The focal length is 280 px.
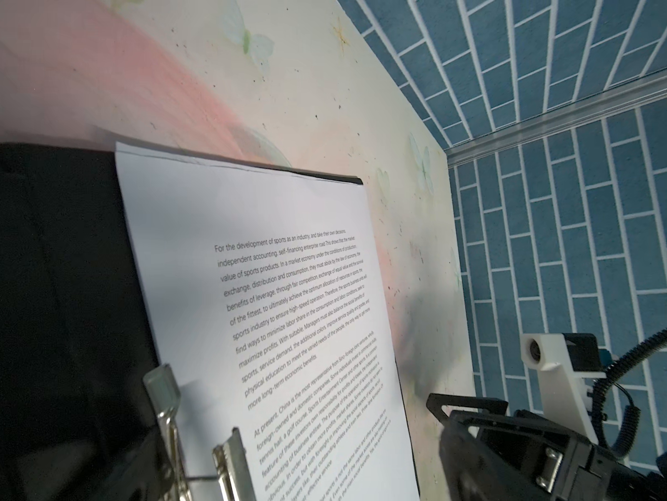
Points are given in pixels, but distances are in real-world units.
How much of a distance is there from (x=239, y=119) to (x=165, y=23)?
0.047 metres

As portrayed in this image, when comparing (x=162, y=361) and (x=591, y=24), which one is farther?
(x=591, y=24)

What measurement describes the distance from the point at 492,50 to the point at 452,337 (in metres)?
0.411

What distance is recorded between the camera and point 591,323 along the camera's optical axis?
1.943 ft

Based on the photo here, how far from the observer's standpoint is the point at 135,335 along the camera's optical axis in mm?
90

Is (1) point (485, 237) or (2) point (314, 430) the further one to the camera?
(1) point (485, 237)

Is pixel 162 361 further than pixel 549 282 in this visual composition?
No

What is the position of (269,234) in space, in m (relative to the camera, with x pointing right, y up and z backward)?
(-0.037, 0.007, -0.156)

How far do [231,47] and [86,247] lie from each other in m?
0.131

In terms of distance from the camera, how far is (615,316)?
22.74 inches

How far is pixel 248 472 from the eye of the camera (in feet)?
0.394

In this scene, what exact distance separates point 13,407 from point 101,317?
2.9 centimetres

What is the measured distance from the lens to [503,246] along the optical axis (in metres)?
0.676

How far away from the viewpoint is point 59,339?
0.237 ft

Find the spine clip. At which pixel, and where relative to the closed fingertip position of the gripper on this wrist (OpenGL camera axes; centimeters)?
(170, 416), offset (-4.8, 0.1, -0.3)

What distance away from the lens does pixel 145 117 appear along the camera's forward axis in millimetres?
109

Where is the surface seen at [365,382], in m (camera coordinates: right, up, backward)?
(0.025, -0.102, -0.227)

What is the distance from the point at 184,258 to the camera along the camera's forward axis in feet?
0.361
